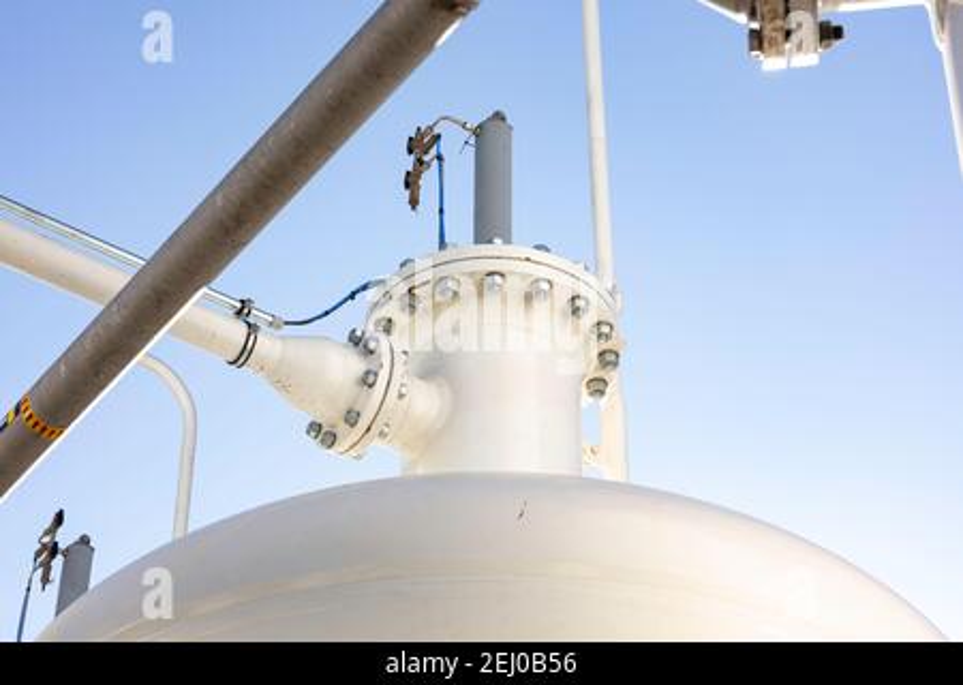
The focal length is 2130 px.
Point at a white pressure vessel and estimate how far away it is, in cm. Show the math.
Pixel: (491, 570)
Edge pixels: (54, 621), (940, 634)
Span in the image = √((940 − 54)² + (634 − 621)²) = 886 px
Real span ≈ 171.3 cm
Distance from the camera = focal length × real span / span in the image = 2130 × 171.3 / 886 = 411.8 cm
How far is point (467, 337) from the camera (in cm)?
525.2
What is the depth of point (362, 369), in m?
5.343
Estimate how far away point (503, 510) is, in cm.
415.2
